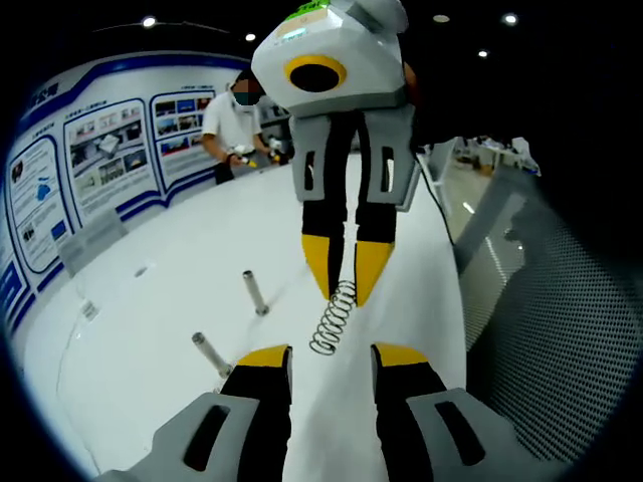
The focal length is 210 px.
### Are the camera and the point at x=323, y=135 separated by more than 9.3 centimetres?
yep

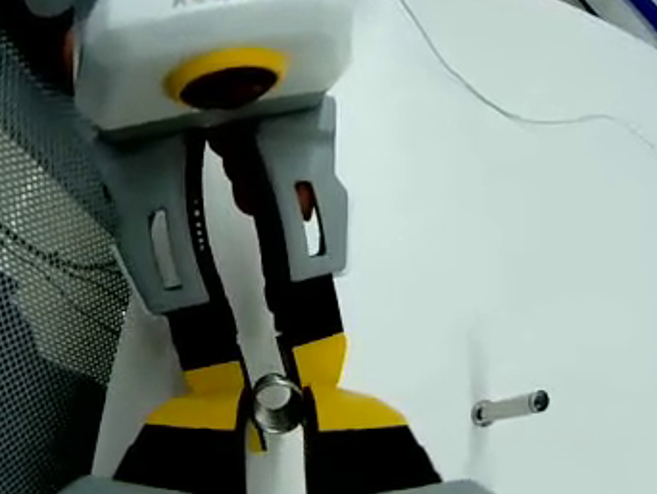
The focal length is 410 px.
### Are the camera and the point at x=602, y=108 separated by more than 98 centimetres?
nope

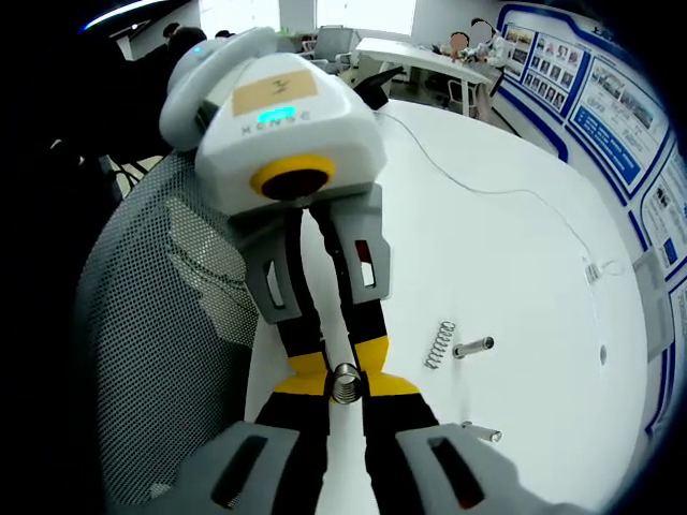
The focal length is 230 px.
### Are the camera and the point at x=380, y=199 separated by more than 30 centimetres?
nope

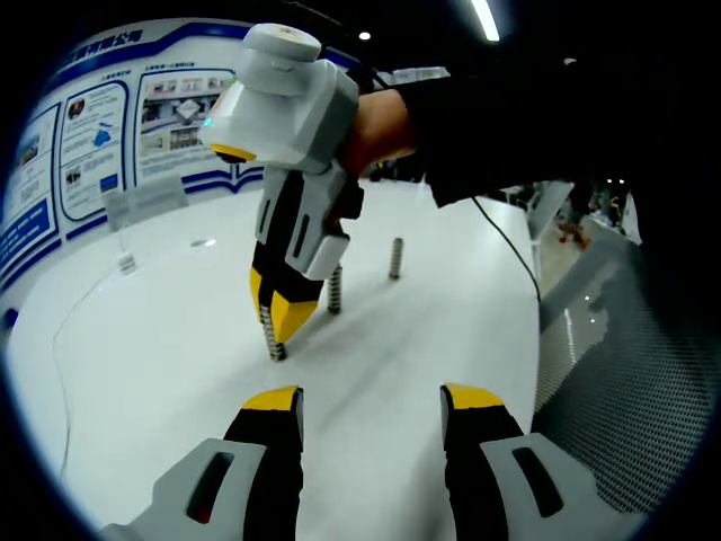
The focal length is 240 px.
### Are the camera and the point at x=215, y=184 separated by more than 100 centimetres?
yep

